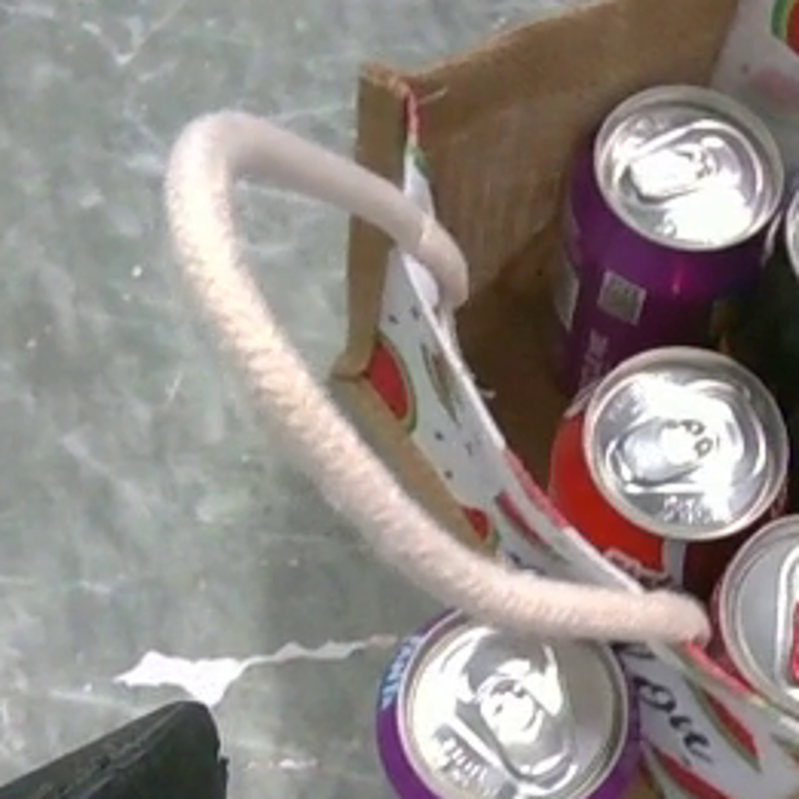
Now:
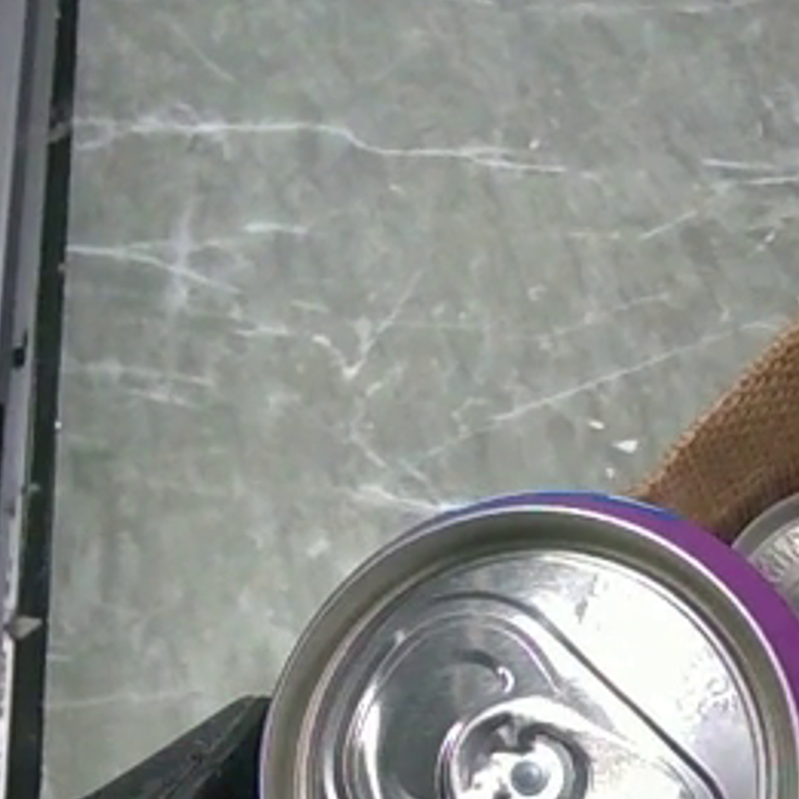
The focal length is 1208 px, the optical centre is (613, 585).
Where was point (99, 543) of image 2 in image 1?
out of view
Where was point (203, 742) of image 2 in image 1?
on the gripper
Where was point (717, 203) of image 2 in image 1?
out of view
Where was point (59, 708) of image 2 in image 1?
out of view
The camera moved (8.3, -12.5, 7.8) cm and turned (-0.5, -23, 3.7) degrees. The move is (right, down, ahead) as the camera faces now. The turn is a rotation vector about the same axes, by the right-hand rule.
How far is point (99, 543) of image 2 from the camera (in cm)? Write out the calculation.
Same point in image 1: out of view, so can't triangulate
Depth ~ 42.0 cm
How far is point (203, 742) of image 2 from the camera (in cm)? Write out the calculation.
Same point in image 1: it moves with the camera, so can't triangulate
Depth ~ 12.5 cm
